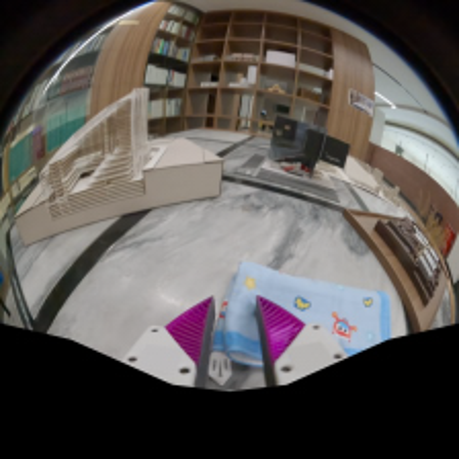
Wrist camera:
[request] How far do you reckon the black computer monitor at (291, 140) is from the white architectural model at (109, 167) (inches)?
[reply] 25.6 inches
